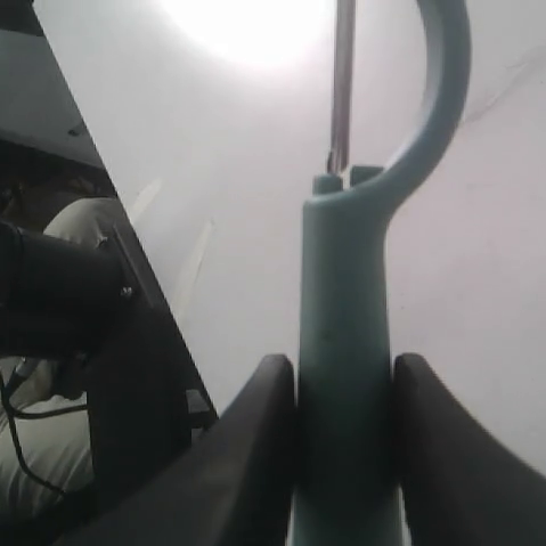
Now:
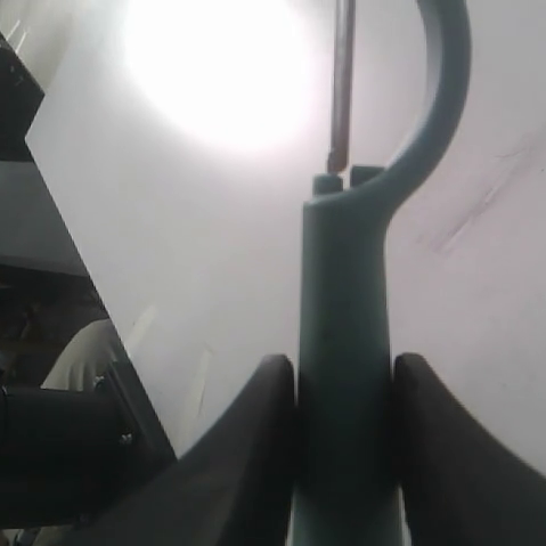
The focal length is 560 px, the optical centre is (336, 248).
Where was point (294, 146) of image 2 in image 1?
[314, 41]
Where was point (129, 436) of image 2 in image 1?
[129, 289]
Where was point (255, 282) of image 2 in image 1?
[262, 164]
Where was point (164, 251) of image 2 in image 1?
[174, 129]
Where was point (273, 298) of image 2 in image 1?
[276, 180]
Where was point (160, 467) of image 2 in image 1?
[155, 318]
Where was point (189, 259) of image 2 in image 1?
[199, 138]
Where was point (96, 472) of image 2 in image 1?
[95, 316]
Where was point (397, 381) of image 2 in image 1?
on the gripper
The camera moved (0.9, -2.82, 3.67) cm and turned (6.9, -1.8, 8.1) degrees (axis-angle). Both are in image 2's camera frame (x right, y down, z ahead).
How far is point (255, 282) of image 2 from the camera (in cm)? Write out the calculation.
Match in image 1: (262, 164)
Lens distortion: small
With the camera's turn undone = (262, 164) rotated by (-6.9, 1.8, -8.1) degrees = (274, 242)
Parallax in y = 242 - 282 = -40 px
Pixels from centre = 242 - 248 = -6 px
Depth = (focal length · move down - pixels from centre · move ahead) / parallax = (560 · (-2.82) - (-6) · 3.67) / (-40) = (-1579.2 - (-22.02)) / (-40) = -1557.18 / (-40) = 38.9 cm
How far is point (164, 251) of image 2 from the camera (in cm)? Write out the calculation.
Match in image 1: (174, 129)
Lens distortion: small
With the camera's turn undone = (174, 129) rotated by (-6.9, 1.8, -8.1) degrees = (185, 221)
Parallax in y = 221 - 251 = -30 px
Pixels from centre = 221 - 248 = -27 px
Depth = (focal length · move down - pixels from centre · move ahead) / parallax = (560 · (-2.82) - (-27) · 3.67) / (-30) = (-1579.2 - (-99.09)) / (-30) = -1480.11 / (-30) = 49.3 cm
